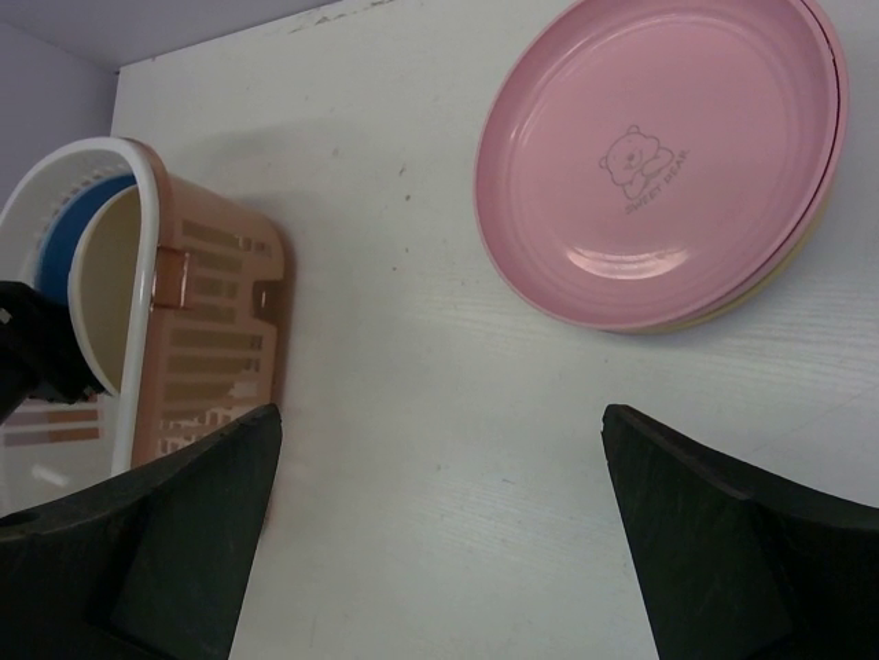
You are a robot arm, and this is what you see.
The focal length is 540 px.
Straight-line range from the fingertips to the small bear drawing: 24.1 centimeters.
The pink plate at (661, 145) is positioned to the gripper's right.
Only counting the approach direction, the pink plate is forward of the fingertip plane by 20.4 centimeters.
